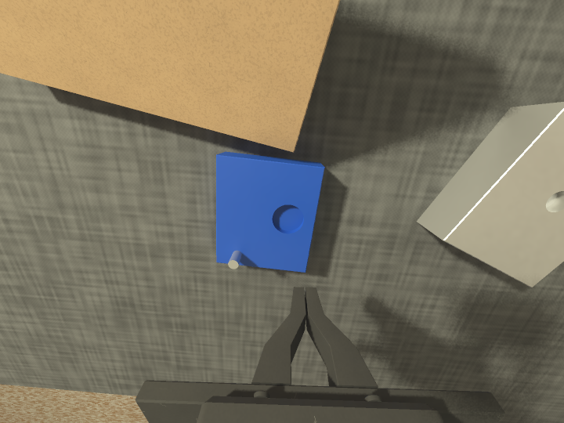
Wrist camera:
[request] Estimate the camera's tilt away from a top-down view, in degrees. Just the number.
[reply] 21
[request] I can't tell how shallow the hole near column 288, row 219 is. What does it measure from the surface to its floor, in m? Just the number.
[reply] 0.004
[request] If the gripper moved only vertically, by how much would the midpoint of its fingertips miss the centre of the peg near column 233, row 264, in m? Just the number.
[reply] 0.046
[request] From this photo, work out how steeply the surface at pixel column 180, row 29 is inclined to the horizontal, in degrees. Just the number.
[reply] 36
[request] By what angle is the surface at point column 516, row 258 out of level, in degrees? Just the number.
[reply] 0
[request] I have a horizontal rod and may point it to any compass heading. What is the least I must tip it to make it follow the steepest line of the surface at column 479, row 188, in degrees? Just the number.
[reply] 90
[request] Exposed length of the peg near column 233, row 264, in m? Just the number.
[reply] 0.012
